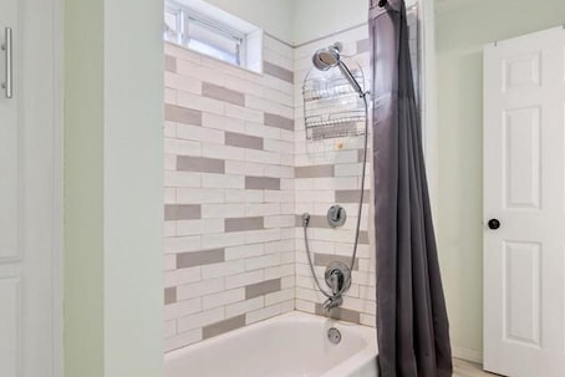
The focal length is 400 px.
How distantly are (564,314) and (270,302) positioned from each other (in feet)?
5.56

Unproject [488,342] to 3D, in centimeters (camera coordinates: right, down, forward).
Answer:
(131, 99, 256)

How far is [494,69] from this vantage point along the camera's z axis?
258 centimetres

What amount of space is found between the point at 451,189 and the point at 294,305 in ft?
4.49

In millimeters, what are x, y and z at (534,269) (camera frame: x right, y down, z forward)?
(1512, 488, 2424)

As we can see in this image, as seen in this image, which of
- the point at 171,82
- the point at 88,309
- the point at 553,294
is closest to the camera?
the point at 88,309

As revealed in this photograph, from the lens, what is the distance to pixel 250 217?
2307mm

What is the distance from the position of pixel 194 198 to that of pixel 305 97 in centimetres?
104

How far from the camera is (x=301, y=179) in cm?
259

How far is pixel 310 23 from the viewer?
101 inches

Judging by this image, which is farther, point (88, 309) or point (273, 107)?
point (273, 107)

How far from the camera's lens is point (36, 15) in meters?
0.95

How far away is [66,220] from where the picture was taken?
0.97 metres

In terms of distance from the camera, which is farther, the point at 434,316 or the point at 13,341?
the point at 434,316

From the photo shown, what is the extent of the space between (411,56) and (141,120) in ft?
5.67

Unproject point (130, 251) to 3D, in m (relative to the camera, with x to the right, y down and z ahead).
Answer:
(-0.33, 0.14, 0.84)

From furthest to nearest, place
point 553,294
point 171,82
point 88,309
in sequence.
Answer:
1. point 553,294
2. point 171,82
3. point 88,309

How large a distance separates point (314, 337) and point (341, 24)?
190 cm

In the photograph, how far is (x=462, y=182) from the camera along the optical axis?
2.79m

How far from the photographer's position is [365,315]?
230 centimetres

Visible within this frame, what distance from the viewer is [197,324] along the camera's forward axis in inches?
78.9

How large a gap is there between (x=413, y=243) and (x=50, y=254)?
5.02ft

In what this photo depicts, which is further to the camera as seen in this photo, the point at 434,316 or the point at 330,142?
the point at 330,142
